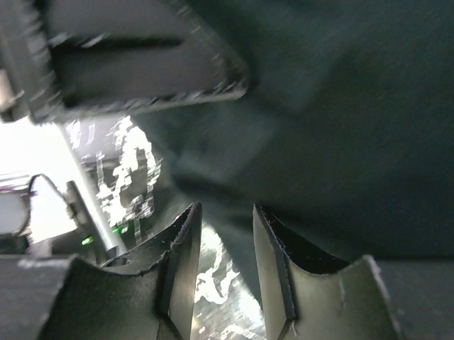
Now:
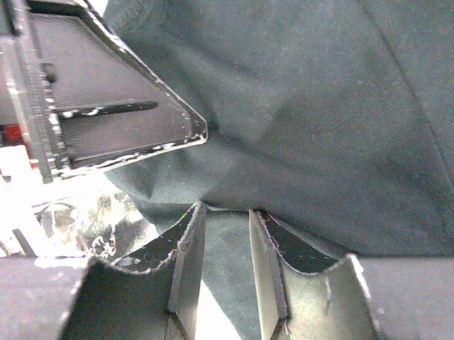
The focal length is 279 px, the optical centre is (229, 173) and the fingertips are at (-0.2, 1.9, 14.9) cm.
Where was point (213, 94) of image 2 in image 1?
[254, 35]
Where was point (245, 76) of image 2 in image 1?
[296, 7]
